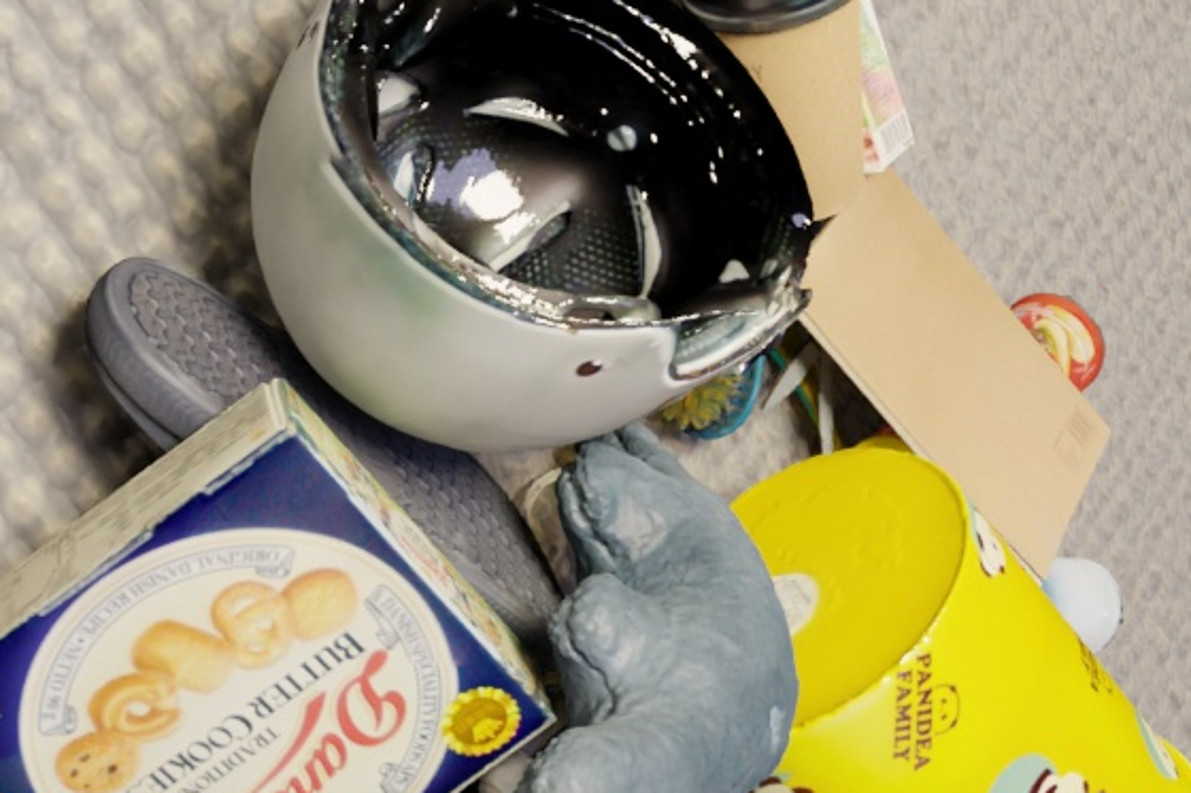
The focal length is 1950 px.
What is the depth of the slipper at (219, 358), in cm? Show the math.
Opposite edges: (85, 303), (553, 608)
Actual size across the line of sight ≈ 23.5 cm
Apparent size = √((553 - 85)² + (608 - 303)²) = 559 px
Distance from the camera = focal length · actual size / apparent size = 1950 · 23.5 / 559 = 82.0 cm
